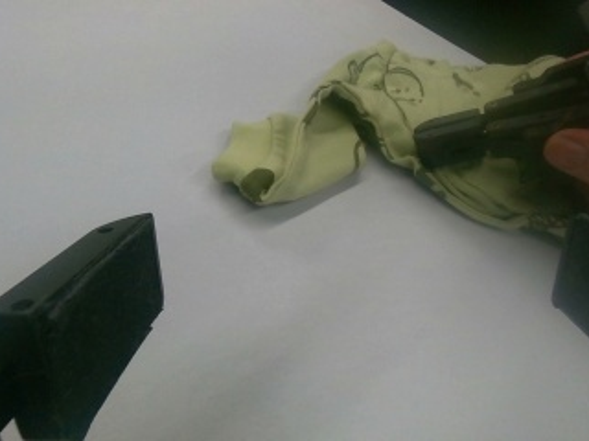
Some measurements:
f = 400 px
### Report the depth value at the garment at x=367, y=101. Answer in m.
0.247 metres.

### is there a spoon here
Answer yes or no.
No.

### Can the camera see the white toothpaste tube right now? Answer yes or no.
No.

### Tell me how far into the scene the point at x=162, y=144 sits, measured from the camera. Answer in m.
0.229 metres.

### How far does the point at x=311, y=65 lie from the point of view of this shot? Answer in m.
0.339 metres.

